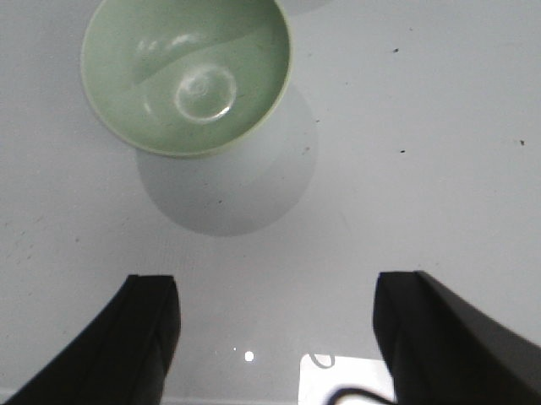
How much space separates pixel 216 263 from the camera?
0.298 metres

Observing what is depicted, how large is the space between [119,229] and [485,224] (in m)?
0.265

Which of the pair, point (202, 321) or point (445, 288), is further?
point (202, 321)

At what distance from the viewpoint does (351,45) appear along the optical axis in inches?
13.13

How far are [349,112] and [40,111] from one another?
238 millimetres

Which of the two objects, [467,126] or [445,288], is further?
[467,126]

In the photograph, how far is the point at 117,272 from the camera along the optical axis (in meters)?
0.297

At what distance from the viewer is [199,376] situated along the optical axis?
0.283m

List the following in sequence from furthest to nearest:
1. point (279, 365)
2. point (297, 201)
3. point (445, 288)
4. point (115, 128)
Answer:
point (297, 201)
point (279, 365)
point (115, 128)
point (445, 288)

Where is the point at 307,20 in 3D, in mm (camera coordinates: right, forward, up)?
(32, 339, 139)

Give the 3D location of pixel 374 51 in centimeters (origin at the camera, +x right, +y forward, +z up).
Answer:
(8.5, 33.2, 11.2)

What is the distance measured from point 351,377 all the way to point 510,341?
224 mm

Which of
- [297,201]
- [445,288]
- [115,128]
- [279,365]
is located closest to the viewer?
[445,288]

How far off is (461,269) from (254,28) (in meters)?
0.228

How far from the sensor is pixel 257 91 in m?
0.312

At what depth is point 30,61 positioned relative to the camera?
0.332 m

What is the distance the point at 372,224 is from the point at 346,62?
5.09 inches

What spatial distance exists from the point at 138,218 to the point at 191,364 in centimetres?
10.9

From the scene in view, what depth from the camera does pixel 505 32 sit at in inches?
13.19

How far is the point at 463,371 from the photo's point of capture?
0.077 m

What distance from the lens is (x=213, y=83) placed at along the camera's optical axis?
328mm

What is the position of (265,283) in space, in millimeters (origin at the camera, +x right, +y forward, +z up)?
(-1, 295, -65)

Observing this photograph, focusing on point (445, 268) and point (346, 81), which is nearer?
point (445, 268)
